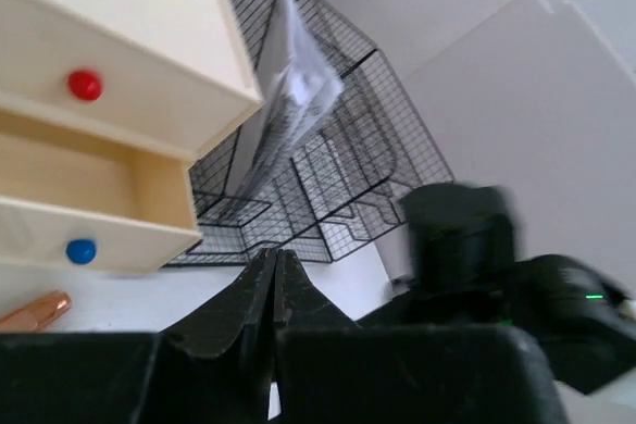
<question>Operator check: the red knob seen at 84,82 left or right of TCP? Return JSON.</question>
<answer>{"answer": "left"}</answer>
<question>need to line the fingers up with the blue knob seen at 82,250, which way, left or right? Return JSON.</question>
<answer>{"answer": "left"}</answer>
